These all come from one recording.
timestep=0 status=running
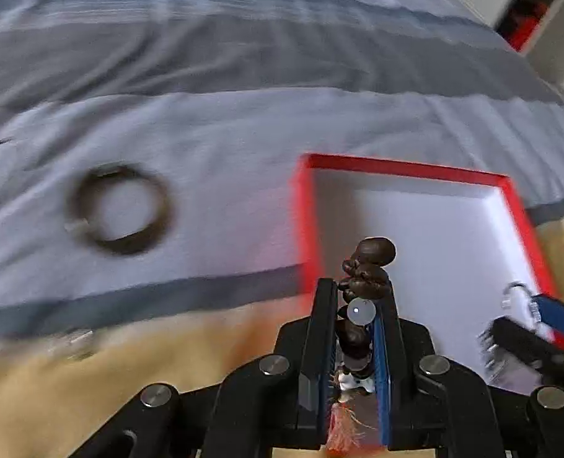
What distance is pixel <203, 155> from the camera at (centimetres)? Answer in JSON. {"answer_cm": 30.6}
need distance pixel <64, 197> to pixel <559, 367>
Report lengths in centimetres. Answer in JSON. {"answer_cm": 32.8}
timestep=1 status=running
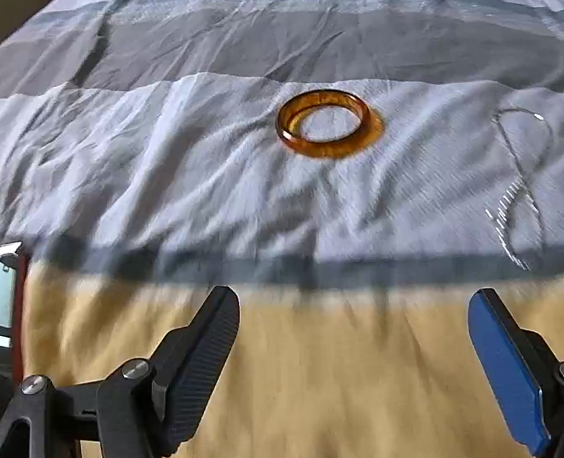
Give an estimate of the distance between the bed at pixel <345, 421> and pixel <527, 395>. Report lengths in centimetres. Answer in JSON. {"answer_cm": 13.0}
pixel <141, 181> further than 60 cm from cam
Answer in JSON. {"answer": false}
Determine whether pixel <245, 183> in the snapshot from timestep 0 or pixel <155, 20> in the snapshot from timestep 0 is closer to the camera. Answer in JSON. {"answer": "pixel <245, 183> in the snapshot from timestep 0"}
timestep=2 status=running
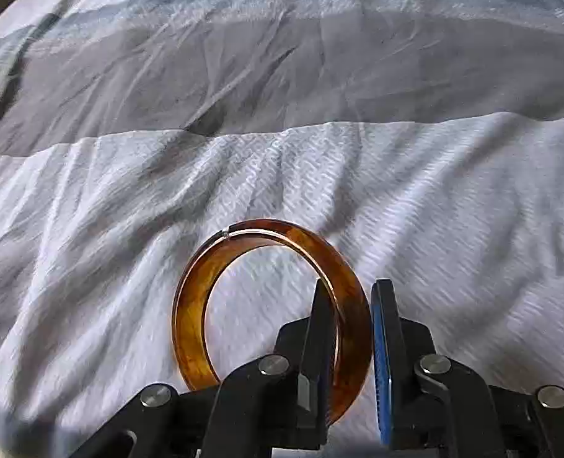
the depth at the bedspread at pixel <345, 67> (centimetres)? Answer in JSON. {"answer_cm": 26.0}
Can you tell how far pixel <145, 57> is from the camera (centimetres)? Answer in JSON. {"answer_cm": 29.8}
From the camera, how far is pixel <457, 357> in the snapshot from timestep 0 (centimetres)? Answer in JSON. {"answer_cm": 25.8}
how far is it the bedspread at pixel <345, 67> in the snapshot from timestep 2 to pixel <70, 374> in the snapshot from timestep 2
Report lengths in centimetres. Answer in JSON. {"answer_cm": 26.4}
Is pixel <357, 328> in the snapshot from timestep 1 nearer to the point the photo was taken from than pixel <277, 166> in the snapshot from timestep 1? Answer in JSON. {"answer": true}
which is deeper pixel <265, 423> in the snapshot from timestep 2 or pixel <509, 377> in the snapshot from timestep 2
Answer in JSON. {"answer": "pixel <509, 377> in the snapshot from timestep 2"}
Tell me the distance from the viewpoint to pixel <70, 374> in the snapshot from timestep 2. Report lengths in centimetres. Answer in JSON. {"answer_cm": 16.0}
